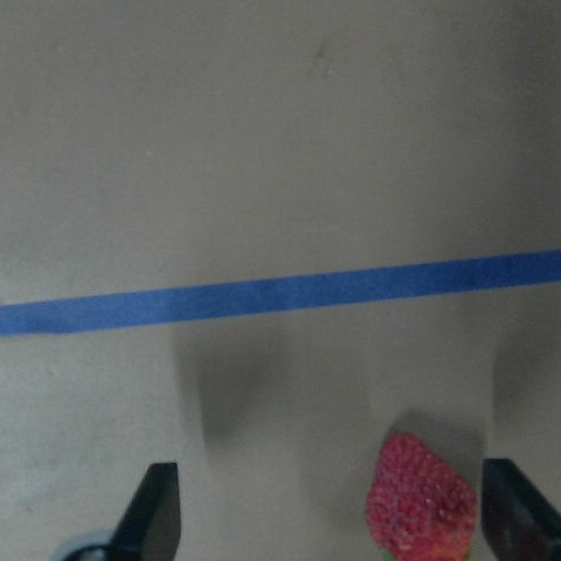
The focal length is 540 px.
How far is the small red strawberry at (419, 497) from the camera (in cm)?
15.1
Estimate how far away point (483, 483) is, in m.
0.14
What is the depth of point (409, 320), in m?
0.17
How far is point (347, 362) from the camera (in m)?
0.17
